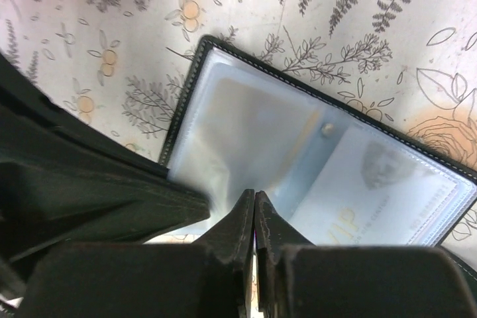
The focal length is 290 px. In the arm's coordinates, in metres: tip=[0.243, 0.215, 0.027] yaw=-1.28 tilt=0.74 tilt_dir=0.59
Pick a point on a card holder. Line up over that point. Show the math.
Card holder: at (364, 189)
Going straight down, the gripper lands at: (264, 187)
Gap right in the image ≈ 0.055 m
Gap up in the image ≈ 0.005 m
Image right, in the arm's axes = (cos(yaw), sin(yaw)) = (cos(-1.28), sin(-1.28)) = (0.287, -0.958)
Image up, in the arm's axes = (-sin(yaw), cos(yaw)) = (0.958, 0.287)
Move = gap right · image right + gap up · image up = 0.055 · (0.287, -0.958) + 0.005 · (0.958, 0.287) = (0.021, -0.051) m
New position = tip + move = (0.243, 0.215) + (0.021, -0.051) = (0.264, 0.164) m
Length of the move = √(0.021² + (-0.051)²) = 0.055 m
Lined up already (within 0.02 m)? 0.055 ≥ 0.02, so no
